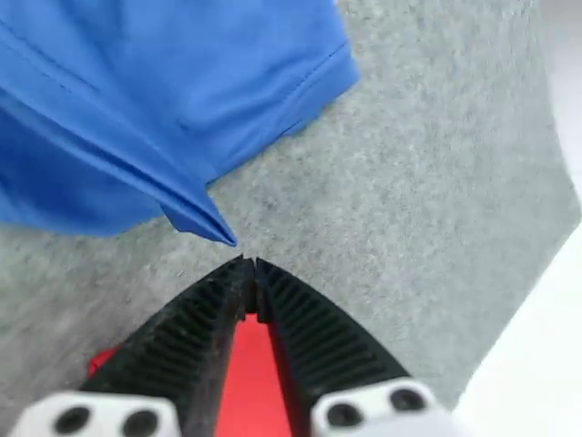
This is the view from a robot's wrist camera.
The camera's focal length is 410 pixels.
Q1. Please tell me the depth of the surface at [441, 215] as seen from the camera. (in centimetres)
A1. 38.6 centimetres

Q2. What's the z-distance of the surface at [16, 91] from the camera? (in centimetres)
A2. 16.5 centimetres

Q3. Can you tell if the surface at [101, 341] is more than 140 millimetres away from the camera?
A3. Yes

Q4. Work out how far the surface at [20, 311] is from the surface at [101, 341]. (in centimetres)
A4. 4.5 centimetres

